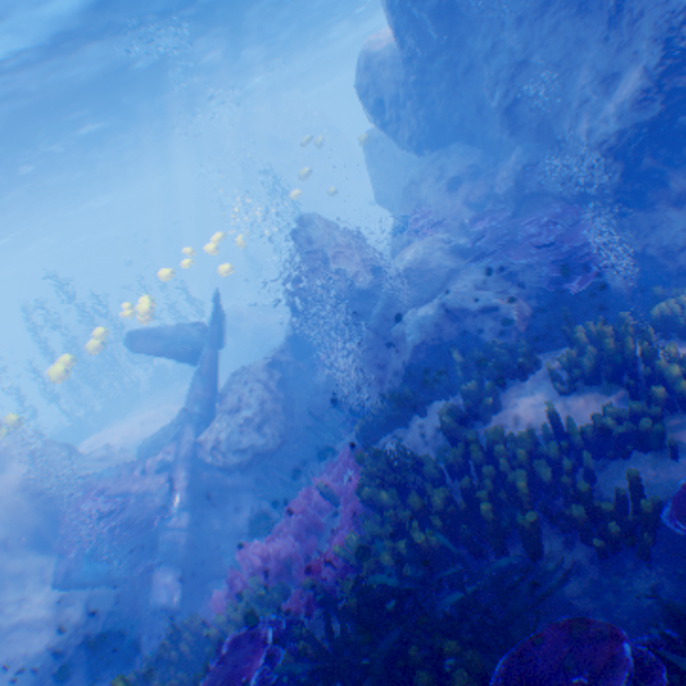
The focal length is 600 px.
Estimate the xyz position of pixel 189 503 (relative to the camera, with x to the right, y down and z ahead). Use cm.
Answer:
(-344, 353, 1430)

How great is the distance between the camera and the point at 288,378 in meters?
16.3

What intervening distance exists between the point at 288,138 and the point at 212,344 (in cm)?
3254

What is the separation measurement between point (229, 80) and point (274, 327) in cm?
1450

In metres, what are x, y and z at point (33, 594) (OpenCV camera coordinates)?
(-6.38, 5.08, 13.35)

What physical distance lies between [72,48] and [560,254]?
51.6ft

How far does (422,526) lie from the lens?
273 inches

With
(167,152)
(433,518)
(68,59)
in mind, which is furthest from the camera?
(167,152)

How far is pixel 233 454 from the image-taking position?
1318 cm

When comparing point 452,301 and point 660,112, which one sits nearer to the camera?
point 660,112

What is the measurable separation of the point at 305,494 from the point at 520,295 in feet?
18.0

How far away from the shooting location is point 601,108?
9988 mm

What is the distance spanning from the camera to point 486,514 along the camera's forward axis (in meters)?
6.33

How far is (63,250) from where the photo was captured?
7812 cm

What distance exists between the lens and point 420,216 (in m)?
15.4

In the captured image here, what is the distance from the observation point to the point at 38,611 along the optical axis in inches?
511

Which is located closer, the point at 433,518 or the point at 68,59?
the point at 433,518

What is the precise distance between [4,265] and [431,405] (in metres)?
62.2

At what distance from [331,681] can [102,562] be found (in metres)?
9.46

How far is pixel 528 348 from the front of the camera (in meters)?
9.98

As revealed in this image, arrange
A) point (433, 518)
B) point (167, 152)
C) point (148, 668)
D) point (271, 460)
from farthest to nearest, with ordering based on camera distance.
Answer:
point (167, 152)
point (271, 460)
point (148, 668)
point (433, 518)

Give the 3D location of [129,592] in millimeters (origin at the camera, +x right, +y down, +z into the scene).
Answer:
(-4344, 4997, 13166)
